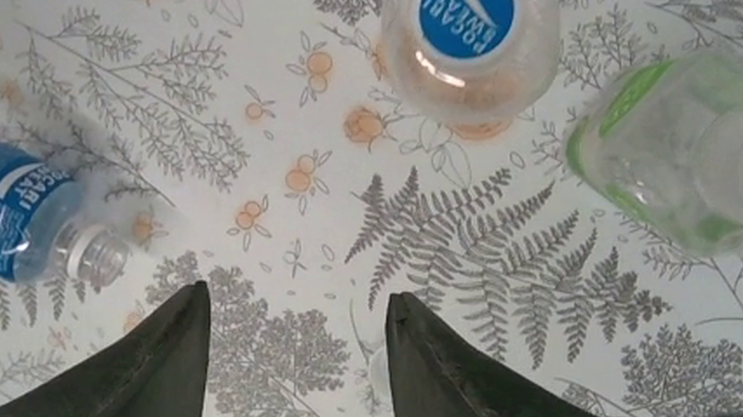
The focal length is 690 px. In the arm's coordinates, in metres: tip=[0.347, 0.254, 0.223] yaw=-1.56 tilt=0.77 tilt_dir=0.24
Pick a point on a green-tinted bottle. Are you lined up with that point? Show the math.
Green-tinted bottle: pixel (712, 150)
Going straight down, the gripper lands at: (395, 204)
Error right in the picture ≈ 0.098 m
Error up in the picture ≈ 0.033 m
Picture right, in the arm's axes = (cos(yaw), sin(yaw)) = (cos(-1.56), sin(-1.56)) = (0.011, -1.000)
Picture up, in the arm's axes = (-sin(yaw), cos(yaw)) = (1.000, 0.011)
Move = error right × picture right + error up × picture up = 0.098 × (0.011, -1.000) + 0.033 × (1.000, 0.011) = (0.034, -0.098) m
New position = tip + move = (0.347, 0.254) + (0.034, -0.098) = (0.381, 0.156) m
Length of the move = √(0.034² + (-0.098)²) = 0.104 m
Lined up (within 0.02 m)? 0.104 ≥ 0.02, so no
